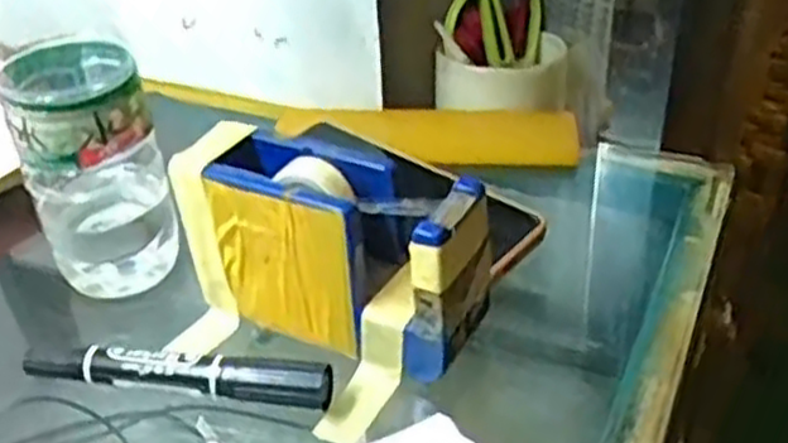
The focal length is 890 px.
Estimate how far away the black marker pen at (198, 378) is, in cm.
38.8
